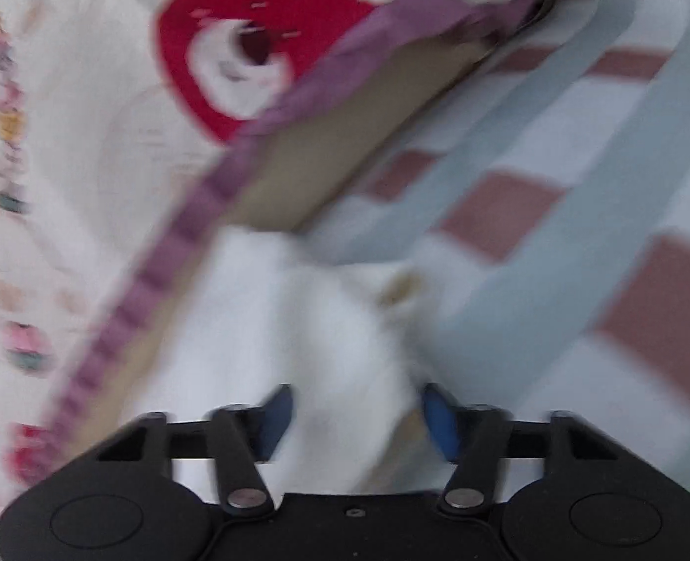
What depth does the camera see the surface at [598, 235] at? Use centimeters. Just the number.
14.9
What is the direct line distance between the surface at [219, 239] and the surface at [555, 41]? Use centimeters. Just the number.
40.2
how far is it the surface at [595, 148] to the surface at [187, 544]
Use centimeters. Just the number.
25.2
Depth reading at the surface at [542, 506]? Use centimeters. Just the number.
4.7
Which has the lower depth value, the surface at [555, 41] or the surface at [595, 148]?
surface at [595, 148]
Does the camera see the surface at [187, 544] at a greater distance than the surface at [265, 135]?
no
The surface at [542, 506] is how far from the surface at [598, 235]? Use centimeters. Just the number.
14.9
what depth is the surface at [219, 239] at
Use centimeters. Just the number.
35.2
